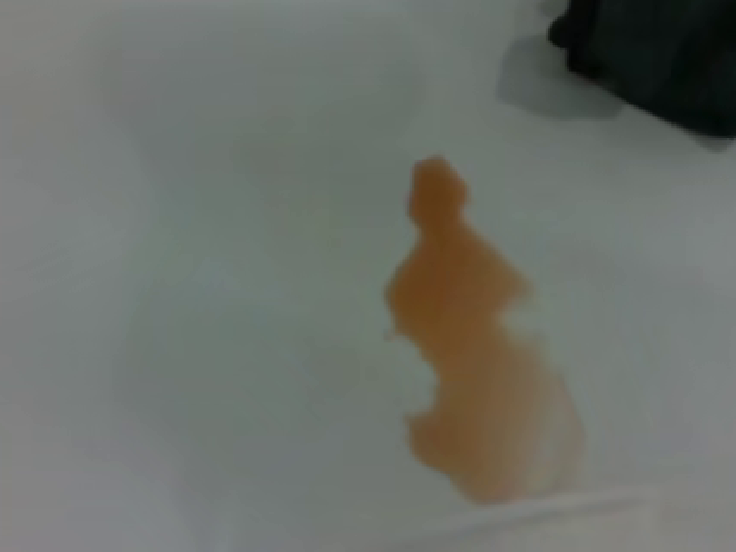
- the rag near (x=716, y=31) camera distance: 0.35 m
- the stain near (x=471, y=342) camera distance: 0.31 m
- the spot at (x=87, y=2) camera distance: 0.35 m
- the spot at (x=302, y=521) camera distance: 0.27 m
